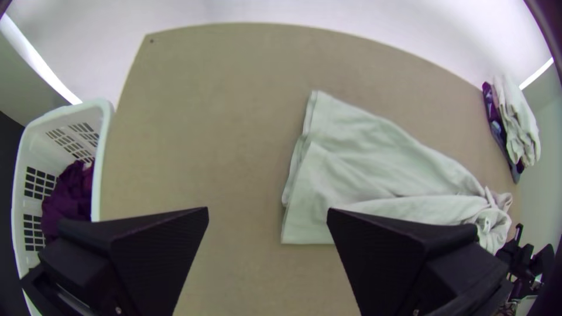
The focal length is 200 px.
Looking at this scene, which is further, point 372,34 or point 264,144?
point 372,34

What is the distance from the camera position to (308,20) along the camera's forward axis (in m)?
0.314

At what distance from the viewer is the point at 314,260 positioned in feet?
0.659

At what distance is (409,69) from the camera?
29.4 centimetres

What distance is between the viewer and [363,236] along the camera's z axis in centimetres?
7.2

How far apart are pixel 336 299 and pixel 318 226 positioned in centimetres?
10.2

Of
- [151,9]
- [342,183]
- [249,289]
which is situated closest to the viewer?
[249,289]

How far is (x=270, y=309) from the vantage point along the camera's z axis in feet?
0.599

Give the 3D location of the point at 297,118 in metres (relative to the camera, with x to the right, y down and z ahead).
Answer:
(0.038, -0.053, 0.243)

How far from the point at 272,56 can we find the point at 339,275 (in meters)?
0.304

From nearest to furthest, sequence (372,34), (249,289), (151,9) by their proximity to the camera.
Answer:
(249,289) → (151,9) → (372,34)

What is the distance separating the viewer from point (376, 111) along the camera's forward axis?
257mm

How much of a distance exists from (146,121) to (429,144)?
0.427m

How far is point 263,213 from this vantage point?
0.693 ft

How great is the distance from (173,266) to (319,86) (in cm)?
26.4

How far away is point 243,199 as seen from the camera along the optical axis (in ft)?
0.701

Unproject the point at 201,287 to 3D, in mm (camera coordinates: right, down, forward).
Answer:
(-72, 139, 185)

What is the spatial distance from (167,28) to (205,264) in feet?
1.385

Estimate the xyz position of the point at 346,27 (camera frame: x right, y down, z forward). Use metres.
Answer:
(0.167, -0.284, 0.332)

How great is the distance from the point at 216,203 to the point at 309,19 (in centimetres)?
36.9

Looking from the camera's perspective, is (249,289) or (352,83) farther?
(352,83)

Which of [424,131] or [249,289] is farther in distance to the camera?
[424,131]

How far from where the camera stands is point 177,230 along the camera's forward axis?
2.87 inches
